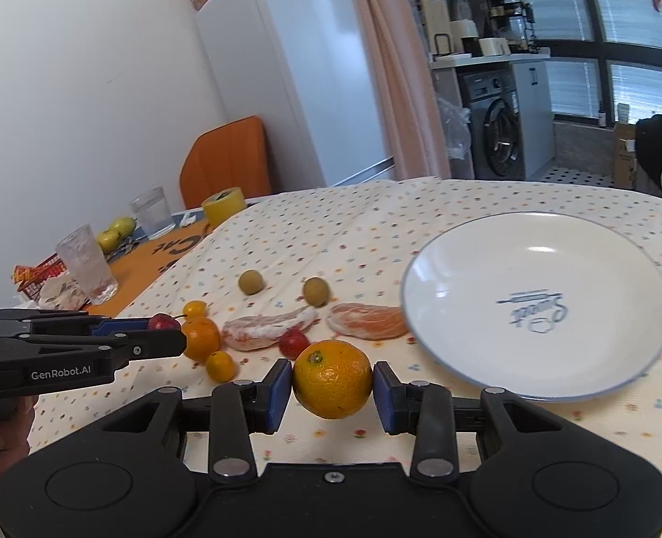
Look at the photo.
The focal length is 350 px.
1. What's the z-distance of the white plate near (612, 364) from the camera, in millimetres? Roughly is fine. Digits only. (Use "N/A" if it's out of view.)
154
